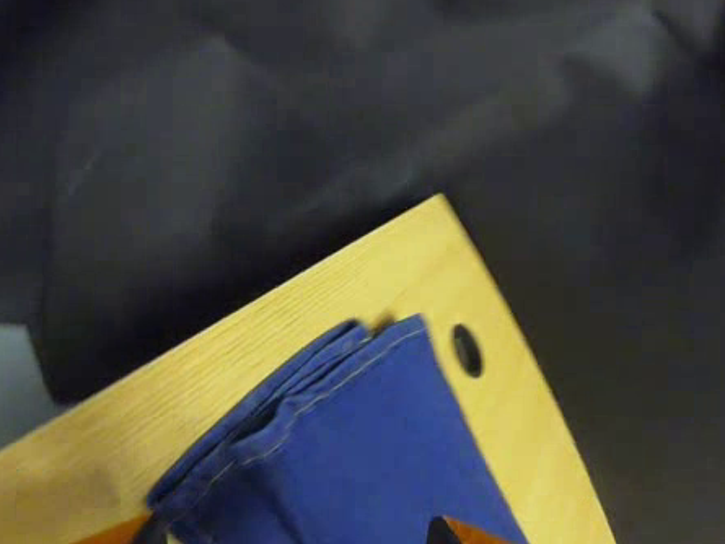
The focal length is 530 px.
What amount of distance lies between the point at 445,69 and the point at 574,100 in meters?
0.120

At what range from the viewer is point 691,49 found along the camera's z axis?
349mm

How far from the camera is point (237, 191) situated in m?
0.514

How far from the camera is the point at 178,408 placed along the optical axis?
20.8cm

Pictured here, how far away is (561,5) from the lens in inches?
14.78

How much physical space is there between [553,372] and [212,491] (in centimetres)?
44.1

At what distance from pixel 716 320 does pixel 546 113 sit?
27.6 centimetres

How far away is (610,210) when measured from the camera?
451 millimetres

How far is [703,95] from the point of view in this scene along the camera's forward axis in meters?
0.364

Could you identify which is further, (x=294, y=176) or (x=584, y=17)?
(x=294, y=176)

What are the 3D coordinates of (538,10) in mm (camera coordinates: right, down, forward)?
(159, -260, 385)

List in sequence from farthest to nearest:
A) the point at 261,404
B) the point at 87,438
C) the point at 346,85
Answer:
the point at 346,85 → the point at 261,404 → the point at 87,438

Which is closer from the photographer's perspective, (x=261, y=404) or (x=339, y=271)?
(x=261, y=404)

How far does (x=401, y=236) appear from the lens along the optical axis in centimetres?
43.2

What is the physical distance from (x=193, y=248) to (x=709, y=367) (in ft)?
1.827

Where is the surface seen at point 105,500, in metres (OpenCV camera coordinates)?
(-0.097, 0.099, 0.163)

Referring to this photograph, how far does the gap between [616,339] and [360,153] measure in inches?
13.23

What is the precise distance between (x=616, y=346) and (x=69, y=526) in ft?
1.669

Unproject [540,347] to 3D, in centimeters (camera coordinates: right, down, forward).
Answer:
(19.4, 8.9, 53.7)

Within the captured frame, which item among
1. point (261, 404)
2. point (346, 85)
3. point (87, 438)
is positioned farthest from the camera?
point (346, 85)

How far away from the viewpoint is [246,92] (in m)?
0.462

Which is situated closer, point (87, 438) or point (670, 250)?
point (87, 438)

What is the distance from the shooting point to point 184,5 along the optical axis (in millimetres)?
382
